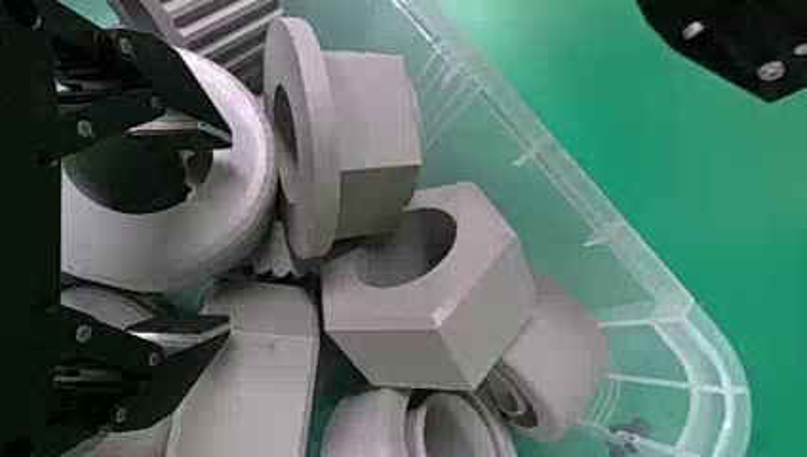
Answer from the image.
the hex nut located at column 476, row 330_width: 8.8 cm
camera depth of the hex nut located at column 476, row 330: 15.8 cm
